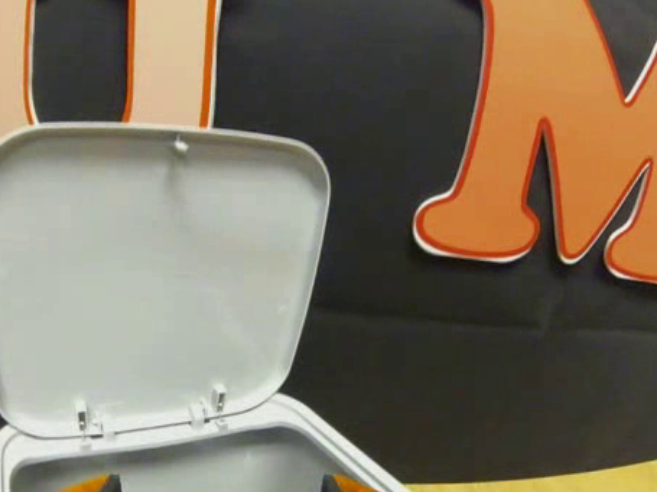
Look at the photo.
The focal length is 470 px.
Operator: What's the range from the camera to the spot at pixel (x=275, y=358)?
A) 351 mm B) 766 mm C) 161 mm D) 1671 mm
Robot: A) 351 mm
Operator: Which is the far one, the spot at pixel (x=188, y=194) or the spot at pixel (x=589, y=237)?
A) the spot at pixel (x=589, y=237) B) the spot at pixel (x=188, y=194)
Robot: A) the spot at pixel (x=589, y=237)
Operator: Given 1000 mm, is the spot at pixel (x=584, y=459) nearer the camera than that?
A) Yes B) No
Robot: A) Yes
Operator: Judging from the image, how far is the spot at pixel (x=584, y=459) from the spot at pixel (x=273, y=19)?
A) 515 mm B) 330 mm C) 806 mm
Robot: C) 806 mm
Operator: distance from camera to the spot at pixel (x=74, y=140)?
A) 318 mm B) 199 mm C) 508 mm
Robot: B) 199 mm
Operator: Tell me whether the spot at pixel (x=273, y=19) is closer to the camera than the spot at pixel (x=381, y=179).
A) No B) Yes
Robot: B) Yes
